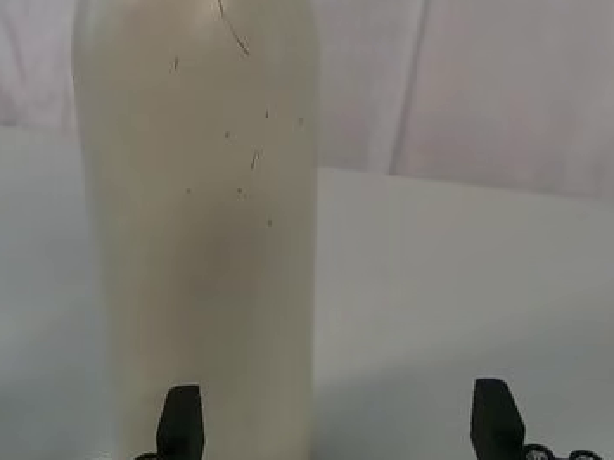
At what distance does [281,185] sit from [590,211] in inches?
14.34

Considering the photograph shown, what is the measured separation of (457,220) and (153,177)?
32.4 cm

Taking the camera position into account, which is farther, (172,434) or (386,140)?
(386,140)

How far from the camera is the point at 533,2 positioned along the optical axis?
19.33 inches

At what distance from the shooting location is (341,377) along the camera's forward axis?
12.12 inches

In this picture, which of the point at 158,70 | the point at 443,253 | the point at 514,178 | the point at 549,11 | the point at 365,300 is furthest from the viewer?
the point at 514,178

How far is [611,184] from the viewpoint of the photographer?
1.748 ft

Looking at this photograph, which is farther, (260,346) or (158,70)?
(260,346)

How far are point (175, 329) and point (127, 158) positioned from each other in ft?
0.16

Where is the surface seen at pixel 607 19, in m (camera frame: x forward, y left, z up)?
(0.484, -0.220, 0.153)

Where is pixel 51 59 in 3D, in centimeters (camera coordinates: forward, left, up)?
(63.6, 24.2, 16.2)

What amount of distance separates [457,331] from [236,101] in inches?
8.60

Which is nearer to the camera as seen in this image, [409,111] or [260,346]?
[260,346]

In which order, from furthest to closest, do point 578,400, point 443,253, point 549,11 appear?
point 549,11, point 443,253, point 578,400

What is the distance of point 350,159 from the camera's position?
58.1 centimetres

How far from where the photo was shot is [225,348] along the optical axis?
0.613ft

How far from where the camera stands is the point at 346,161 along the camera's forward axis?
58.2cm

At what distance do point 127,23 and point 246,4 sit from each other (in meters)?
0.03

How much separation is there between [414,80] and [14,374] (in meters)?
0.37

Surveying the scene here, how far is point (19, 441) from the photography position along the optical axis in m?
0.27

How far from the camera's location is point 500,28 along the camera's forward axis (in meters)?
0.51

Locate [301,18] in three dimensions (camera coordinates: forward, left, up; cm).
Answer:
(16.6, 0.1, 5.3)

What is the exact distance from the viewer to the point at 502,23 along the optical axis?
50.3 cm
